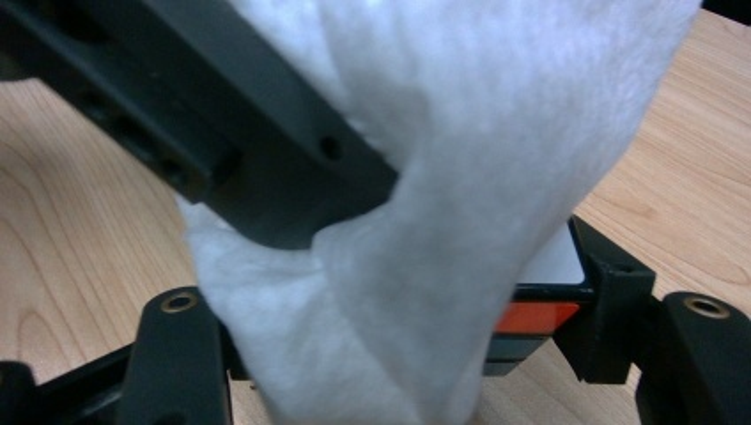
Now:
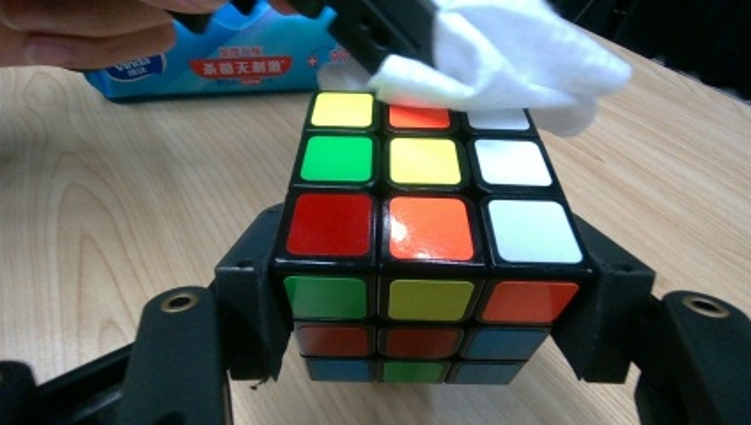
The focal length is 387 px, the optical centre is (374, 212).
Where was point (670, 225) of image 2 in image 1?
[656, 153]
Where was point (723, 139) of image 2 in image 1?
[711, 57]
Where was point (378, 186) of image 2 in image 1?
moved
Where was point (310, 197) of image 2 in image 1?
moved
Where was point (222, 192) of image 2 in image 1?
hidden
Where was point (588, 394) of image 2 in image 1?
hidden
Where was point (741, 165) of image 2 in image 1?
[730, 84]
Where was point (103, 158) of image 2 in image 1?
[18, 129]
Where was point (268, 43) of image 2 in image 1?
out of view
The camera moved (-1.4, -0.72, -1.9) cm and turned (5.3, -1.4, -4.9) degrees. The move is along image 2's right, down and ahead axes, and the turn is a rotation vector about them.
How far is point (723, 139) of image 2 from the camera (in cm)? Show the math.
Same point in image 1: (711, 57)
Lens distortion: small
Corrected for the turn = (711, 57) rotated by (-5.3, 1.4, 4.9) degrees = (728, 123)
Parallax in y = 123 - 139 = -16 px
Pixels from centre = 123 - 212 = -89 px
Depth = (focal length × move down - pixels from centre × move ahead) / parallax = (387 × (-0.72) - (-89) × (-1.9)) / (-16) = (-278.64 - 169.1) / (-16) = -447.74 / (-16) = 28.0 cm
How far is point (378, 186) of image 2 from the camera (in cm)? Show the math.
Same point in image 1: it moved, so can't triangulate
Depth ≈ 7.6 cm
